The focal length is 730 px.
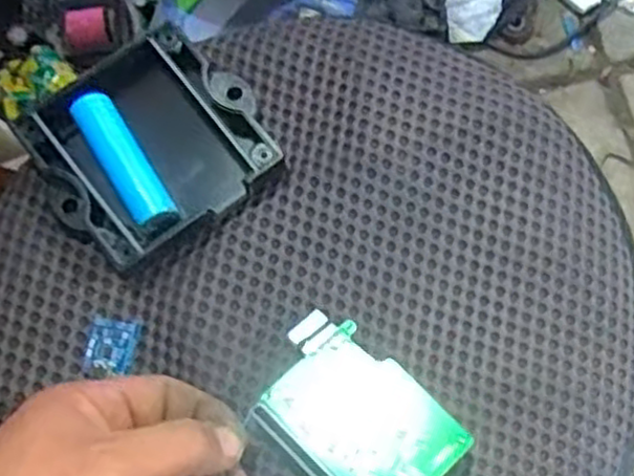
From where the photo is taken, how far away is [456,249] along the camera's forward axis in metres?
0.340

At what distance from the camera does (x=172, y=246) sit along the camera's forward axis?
0.360 m

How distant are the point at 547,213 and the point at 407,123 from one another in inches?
3.15

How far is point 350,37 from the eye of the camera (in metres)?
0.378

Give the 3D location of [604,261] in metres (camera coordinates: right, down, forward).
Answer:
(0.134, 0.010, 0.321)

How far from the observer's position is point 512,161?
0.343 meters

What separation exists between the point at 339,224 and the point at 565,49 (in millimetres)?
364

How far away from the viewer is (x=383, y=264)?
345mm

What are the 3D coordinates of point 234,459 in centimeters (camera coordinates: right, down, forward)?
(-3.2, 9.0, 29.8)

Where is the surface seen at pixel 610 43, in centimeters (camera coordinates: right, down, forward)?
(25.2, -16.7, 60.8)

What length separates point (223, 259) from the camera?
1.162ft

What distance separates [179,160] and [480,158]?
14.3 cm

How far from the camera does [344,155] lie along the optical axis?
359 mm

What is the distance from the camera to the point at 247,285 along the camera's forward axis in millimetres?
350

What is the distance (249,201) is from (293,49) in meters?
0.082

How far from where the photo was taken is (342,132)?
36.4 centimetres
